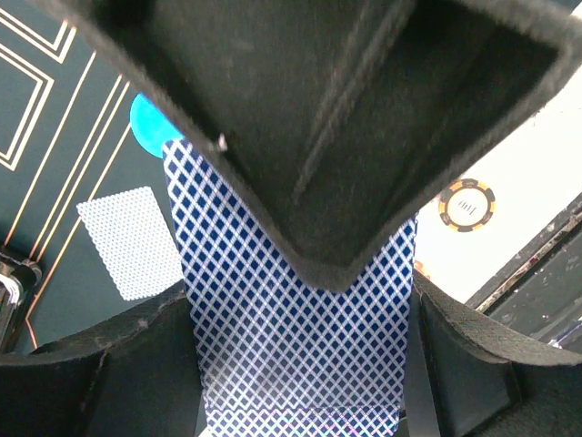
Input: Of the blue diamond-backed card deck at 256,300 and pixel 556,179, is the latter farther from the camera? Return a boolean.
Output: True
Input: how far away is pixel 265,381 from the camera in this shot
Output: 12.1 cm.
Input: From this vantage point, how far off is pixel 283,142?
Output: 7.3 cm.
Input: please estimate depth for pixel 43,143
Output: 29.9 cm.
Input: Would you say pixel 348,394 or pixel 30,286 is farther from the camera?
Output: Pixel 30,286.
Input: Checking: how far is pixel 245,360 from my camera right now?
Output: 11.9 cm.
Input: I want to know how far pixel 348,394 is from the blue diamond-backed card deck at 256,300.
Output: 4.4 cm.
